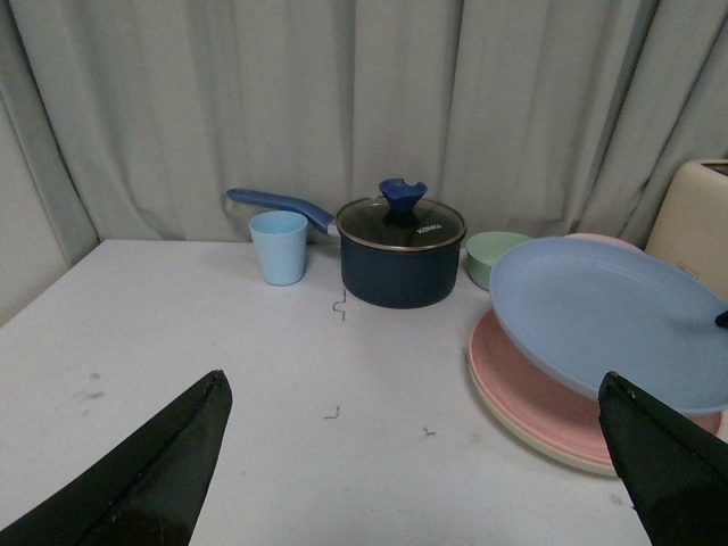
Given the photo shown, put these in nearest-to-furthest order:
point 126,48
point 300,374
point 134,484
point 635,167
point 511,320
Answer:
1. point 134,484
2. point 511,320
3. point 300,374
4. point 126,48
5. point 635,167

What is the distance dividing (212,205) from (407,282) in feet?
1.057

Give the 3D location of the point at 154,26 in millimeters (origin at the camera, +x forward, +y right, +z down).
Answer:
(530, -247, -298)

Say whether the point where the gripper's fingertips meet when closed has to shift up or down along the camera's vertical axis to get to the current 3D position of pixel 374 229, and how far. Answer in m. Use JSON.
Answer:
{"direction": "up", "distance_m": 0.084}

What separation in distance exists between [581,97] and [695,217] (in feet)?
0.705

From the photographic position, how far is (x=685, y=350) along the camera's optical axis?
1.300 ft

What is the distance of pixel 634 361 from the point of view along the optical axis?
0.390 meters

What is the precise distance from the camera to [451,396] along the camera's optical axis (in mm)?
448

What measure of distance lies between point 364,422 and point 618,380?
13.63 inches

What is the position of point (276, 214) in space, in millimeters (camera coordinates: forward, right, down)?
(626, -119, -90)

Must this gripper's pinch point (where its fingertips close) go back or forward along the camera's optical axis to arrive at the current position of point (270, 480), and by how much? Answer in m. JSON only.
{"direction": "forward", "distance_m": 0.265}

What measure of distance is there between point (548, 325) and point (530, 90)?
1.067ft

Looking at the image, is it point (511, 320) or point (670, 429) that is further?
point (511, 320)

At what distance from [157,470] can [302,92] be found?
22.62 inches

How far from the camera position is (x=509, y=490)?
362mm

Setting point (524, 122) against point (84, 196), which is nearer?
point (524, 122)

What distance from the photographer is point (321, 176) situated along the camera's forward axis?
645 mm

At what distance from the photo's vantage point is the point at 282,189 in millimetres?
654

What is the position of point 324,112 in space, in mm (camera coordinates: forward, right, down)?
(593, -51, -220)

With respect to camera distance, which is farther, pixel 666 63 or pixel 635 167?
pixel 635 167

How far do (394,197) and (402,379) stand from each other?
0.224 metres

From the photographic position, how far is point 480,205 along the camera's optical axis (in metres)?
0.671

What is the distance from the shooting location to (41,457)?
1.255 feet

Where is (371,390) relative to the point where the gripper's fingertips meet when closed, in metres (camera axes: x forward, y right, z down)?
(0.351, -0.001, 0.089)

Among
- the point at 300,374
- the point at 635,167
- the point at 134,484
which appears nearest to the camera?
the point at 134,484

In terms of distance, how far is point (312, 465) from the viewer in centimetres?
37.8

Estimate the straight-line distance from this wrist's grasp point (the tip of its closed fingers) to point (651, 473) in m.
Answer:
0.050
